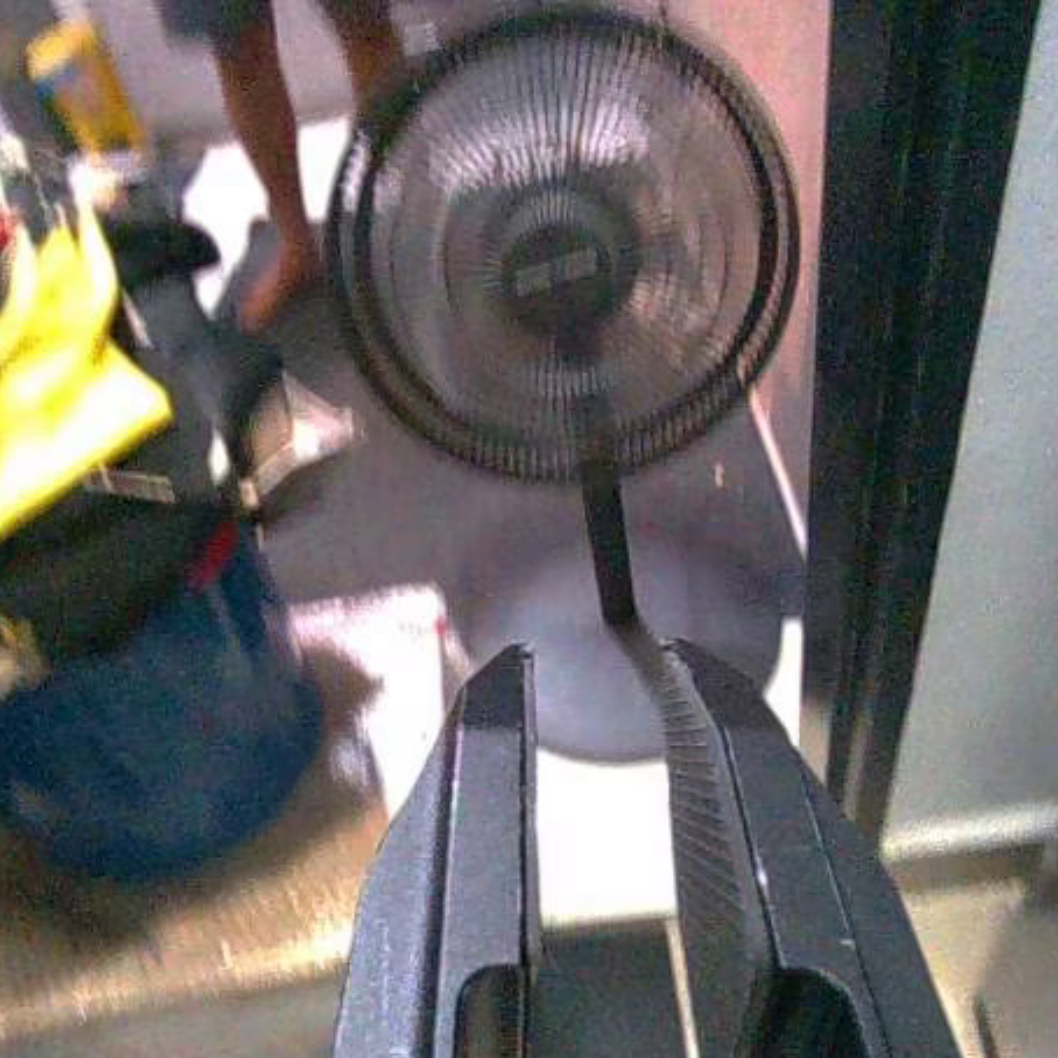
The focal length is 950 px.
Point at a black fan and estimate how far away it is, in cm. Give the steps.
Position in the image: (565, 208)
Endpoints: (430, 439), (755, 106)
Size in pixels = sqrt((755 - 430)^2 + (439 - 106)^2) = 465 px
Actual size: about 33.2 cm
Depth = focal length * actual size / size in pixels = 950 * 33.2 / 465 = 67.8 cm
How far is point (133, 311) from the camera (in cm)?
52.6
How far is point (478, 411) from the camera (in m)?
0.745
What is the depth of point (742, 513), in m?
1.072
